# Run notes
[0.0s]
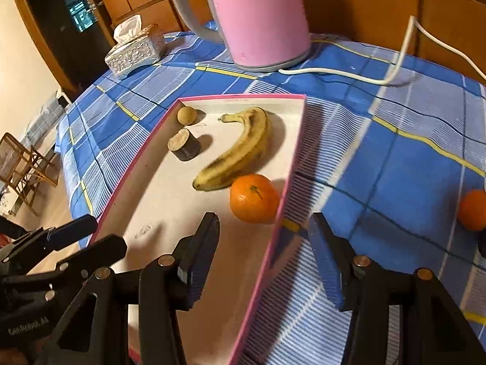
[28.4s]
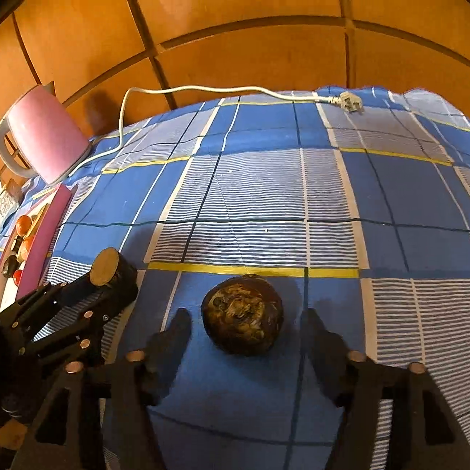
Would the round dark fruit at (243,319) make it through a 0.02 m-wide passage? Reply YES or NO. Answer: NO.
